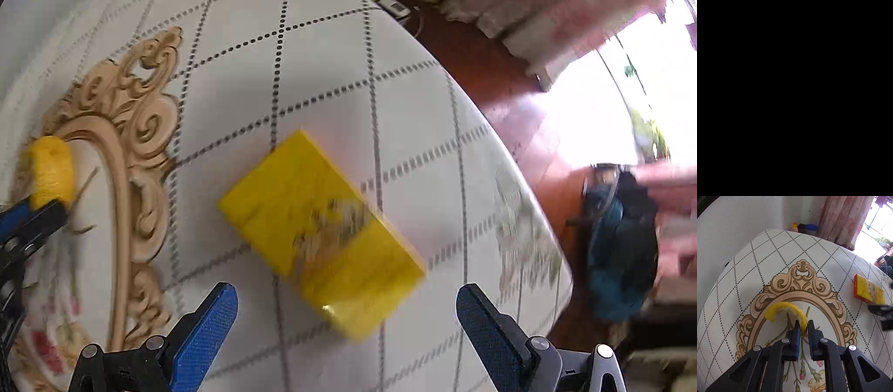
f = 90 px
The box seen at [869, 291] is how far from the camera?
A: 293 mm
B: 162 mm
C: 529 mm
B
The blue-lidded jar seen at [810, 227] is how far from the camera?
A: 233 mm
B: 426 mm
C: 781 mm
D: 127 mm
C
The patterned tablecloth seen at [766, 259] is how far from the camera?
A: 190 mm
B: 803 mm
C: 92 mm
D: 390 mm
A
The point at [759, 259] is how far from the camera?
A: 379 mm
B: 95 mm
C: 190 mm
D: 755 mm
C
The curved yellow peel seen at [785, 304] is how far from the camera?
A: 215 mm
B: 113 mm
B
The point at [777, 331] is how far from the camera?
A: 132 mm
B: 88 mm
C: 199 mm
D: 58 mm
A
